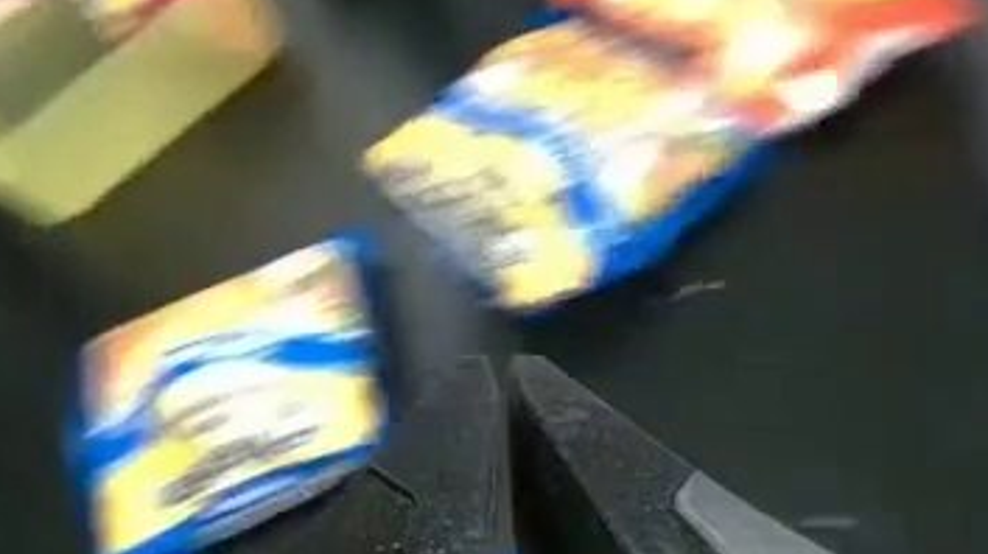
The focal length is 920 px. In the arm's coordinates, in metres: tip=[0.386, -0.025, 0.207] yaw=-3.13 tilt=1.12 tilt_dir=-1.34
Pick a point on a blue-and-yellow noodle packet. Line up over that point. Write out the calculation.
Blue-and-yellow noodle packet: at (230, 409)
Where the gripper would land: below the picture
Error right in the picture ≈ -0.161 m
Error up in the picture ≈ 0.124 m
Picture right, in the arm's axes = (cos(yaw), sin(yaw)) = (cos(-3.13), sin(-3.13)) = (-1.000, -0.012)
Picture up, in the arm's axes = (-sin(yaw), cos(yaw)) = (0.012, -1.000)
Move = error right × picture right + error up × picture up = -0.161 × (-1.000, -0.012) + 0.124 × (0.012, -1.000) = (0.162, -0.122) m
Goal = tip + move = (0.386, -0.025) + (0.162, -0.122) = (0.548, -0.147) m
Length of the move = √(0.162² + (-0.122)²) = 0.203 m
Lined up before the move (within 0.02 m)? 0.203 ≥ 0.02, so no
